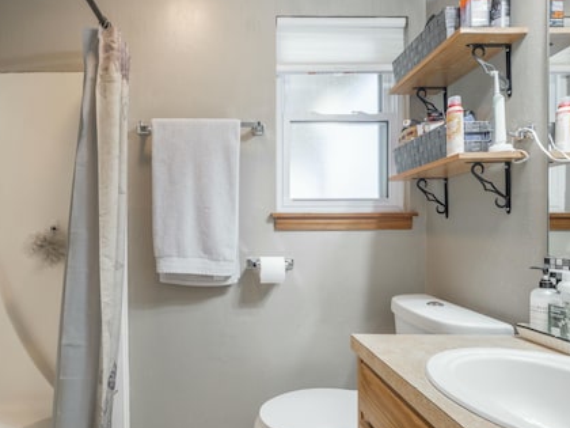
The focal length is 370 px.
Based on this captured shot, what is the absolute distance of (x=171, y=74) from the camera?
5.07ft

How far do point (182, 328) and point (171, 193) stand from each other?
58 cm

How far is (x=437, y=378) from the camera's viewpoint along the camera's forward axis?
728 millimetres

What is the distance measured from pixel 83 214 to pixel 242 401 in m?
1.04

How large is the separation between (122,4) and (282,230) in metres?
1.18

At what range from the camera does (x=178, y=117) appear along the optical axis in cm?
154

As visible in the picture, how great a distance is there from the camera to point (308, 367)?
1.60m

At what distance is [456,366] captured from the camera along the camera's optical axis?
83 cm

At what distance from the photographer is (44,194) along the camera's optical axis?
1525 millimetres

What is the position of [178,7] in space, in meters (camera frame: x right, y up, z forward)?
(-0.46, 0.88, 1.56)

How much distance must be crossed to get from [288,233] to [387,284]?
1.61ft

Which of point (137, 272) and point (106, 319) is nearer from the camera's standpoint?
point (106, 319)

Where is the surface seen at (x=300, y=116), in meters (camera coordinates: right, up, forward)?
(0.06, 0.44, 1.73)

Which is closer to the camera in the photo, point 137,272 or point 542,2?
point 542,2

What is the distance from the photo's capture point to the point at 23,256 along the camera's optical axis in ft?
4.85

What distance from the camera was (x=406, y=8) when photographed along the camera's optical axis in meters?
1.74

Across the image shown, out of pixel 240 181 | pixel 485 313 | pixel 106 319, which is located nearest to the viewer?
pixel 106 319

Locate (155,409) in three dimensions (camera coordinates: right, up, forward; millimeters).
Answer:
(-564, -850, 1476)

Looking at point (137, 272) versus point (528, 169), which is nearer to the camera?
point (528, 169)

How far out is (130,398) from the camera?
57.5 inches

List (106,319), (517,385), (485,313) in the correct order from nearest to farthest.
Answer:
1. (517,385)
2. (106,319)
3. (485,313)

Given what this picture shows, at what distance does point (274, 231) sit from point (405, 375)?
93 cm

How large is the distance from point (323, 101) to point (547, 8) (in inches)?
32.3
